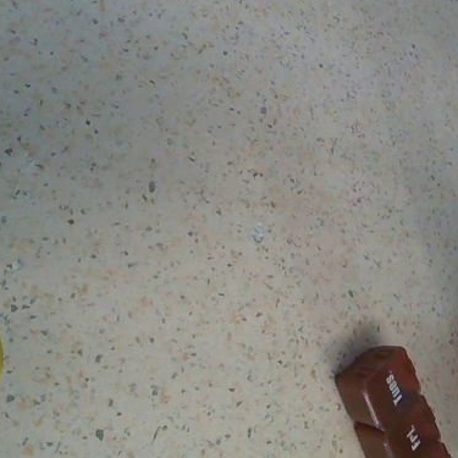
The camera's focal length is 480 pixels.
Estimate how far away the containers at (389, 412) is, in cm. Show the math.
True size ≈ 4.2 cm
Opposite edges: (355, 426), (425, 398)
Size in the image = √((425 − 355)² + (426 − 398)²) = 75 px
Depth = focal length × true size / size in the image = 480 × 4.2 / 75 = 26.9 cm
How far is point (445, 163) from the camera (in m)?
0.36
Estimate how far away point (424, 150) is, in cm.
34.9
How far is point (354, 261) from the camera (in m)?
0.29
